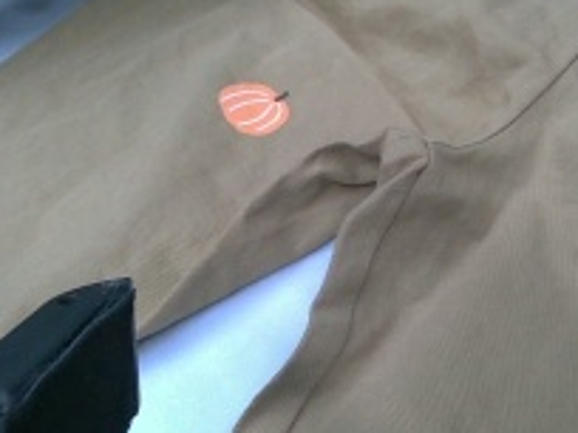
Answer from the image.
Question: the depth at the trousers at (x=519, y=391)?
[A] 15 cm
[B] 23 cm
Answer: A

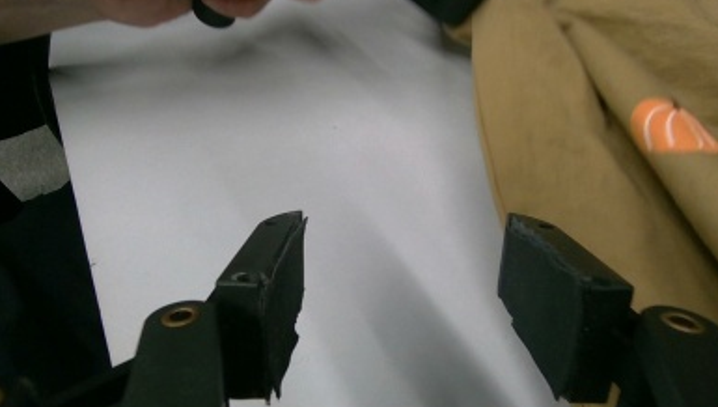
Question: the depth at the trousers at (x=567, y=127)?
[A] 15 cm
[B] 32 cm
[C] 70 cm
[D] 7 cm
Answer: A

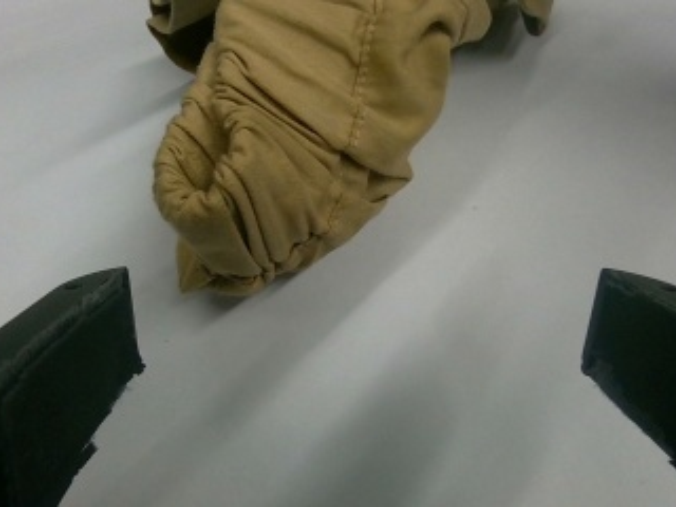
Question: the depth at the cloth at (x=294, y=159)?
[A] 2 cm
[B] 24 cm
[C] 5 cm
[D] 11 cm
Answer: D

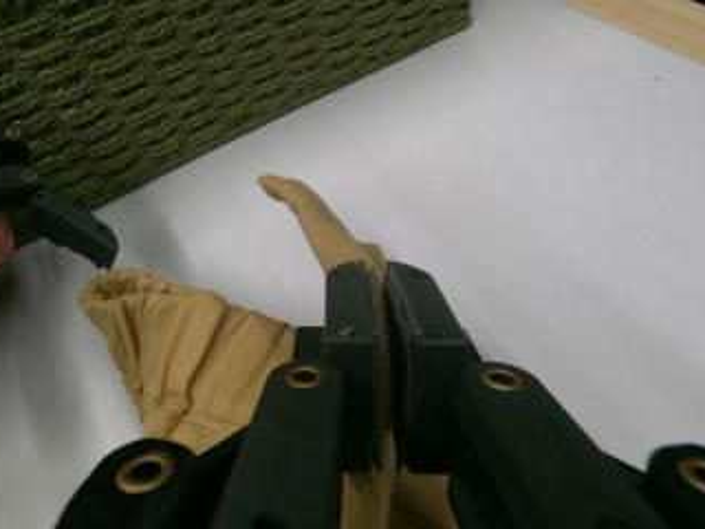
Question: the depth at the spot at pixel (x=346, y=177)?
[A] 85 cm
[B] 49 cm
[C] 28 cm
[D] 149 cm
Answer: C

